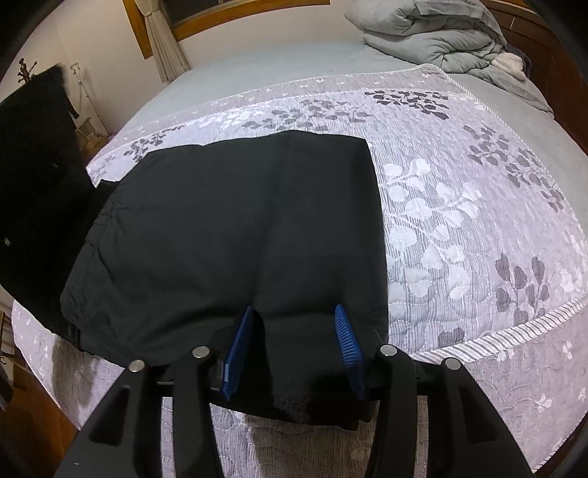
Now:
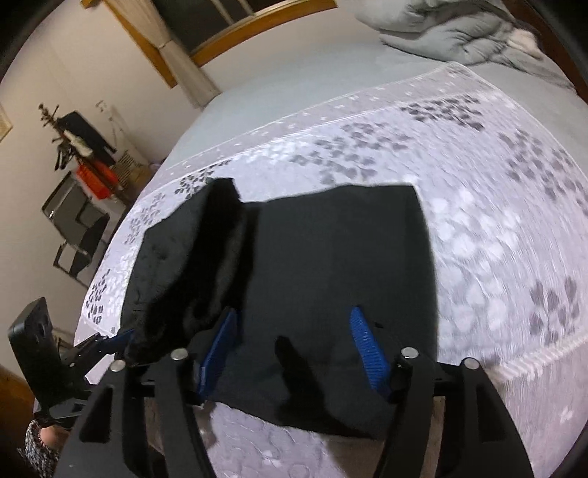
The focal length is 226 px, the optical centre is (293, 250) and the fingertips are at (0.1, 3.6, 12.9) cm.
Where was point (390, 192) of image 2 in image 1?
[340, 142]
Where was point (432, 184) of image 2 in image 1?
[387, 152]
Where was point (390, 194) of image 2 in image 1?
[340, 145]
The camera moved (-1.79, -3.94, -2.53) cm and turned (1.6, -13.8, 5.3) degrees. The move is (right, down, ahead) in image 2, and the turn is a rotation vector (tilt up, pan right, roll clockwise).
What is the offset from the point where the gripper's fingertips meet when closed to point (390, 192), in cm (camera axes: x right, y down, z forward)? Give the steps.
In image 1: (340, 142)
Lens distortion: too large to triangulate
Depth by eye ≈ 19.2 cm
Right of the camera ≈ 9.0 cm
Down from the camera ≈ -5.4 cm
From the fingertips = (right, down, depth) - fingertips = (9.0, -5.4, 19.2) - (0.1, 3.6, 12.9) = (8.9, -9.0, 6.3) cm
Between the fingers? no
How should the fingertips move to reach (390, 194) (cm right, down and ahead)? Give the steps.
In image 1: (340, 145)
Lens distortion: too large to triangulate
Depth by eye ≈ 19.1 cm
Right of the camera ≈ 9.0 cm
Down from the camera ≈ -5.1 cm
From the fingertips = (right, down, depth) - fingertips = (9.0, -5.1, 19.1) - (0.1, 3.6, 12.9) = (8.9, -8.7, 6.2) cm
Between the fingers? no
